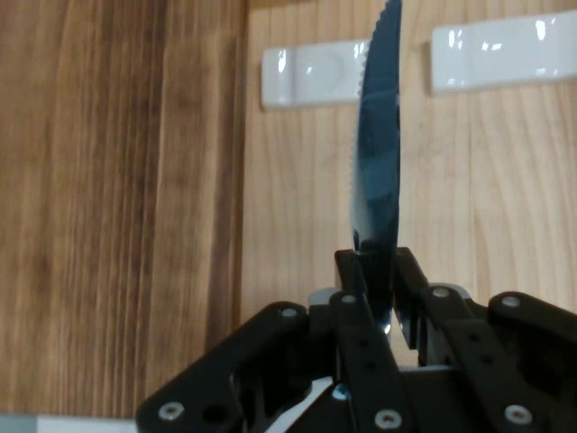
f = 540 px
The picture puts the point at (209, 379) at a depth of 11.5 centimeters.
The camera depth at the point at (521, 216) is 36.8 centimeters.
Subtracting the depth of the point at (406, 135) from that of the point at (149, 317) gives -8.8 centimeters.
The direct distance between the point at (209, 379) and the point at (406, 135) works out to 31.3 centimeters.
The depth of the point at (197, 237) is 30.9 centimeters.
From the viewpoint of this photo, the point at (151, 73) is 33.7 centimeters away.
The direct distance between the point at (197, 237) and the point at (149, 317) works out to 5.3 centimeters.
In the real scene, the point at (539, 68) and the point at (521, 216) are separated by 10.1 centimeters, point to point.
